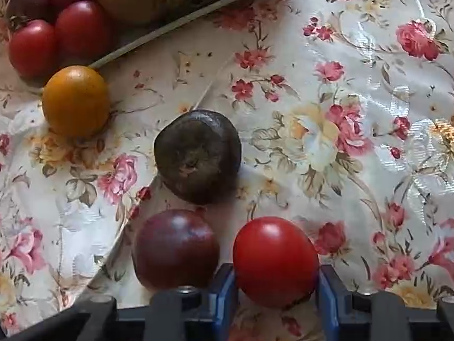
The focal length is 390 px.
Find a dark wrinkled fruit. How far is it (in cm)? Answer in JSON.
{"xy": [197, 155], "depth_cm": 16.3}
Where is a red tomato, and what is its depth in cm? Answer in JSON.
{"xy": [275, 261], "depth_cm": 12.5}
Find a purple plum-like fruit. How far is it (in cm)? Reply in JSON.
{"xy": [175, 255], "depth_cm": 14.5}
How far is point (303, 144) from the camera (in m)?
0.178
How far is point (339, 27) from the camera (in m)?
0.199
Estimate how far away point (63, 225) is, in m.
0.166
